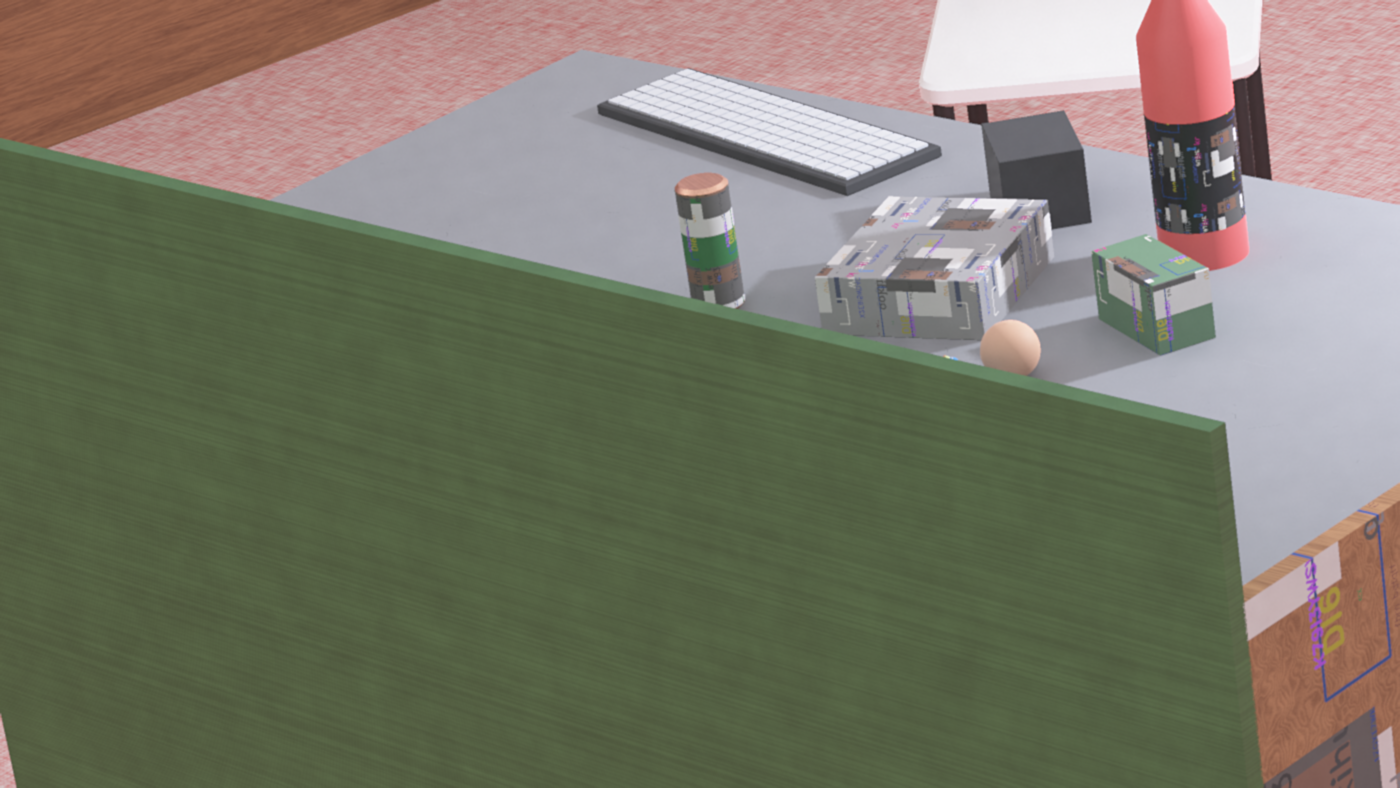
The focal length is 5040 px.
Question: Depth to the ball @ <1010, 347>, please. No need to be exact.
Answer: 4.7 metres

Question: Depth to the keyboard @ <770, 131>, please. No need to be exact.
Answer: 5.4 metres

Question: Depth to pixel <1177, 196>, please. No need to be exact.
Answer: 4.9 metres

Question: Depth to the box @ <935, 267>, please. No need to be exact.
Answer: 4.8 metres

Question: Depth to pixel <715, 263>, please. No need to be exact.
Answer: 5.0 metres

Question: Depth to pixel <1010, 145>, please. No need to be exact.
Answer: 5.1 metres

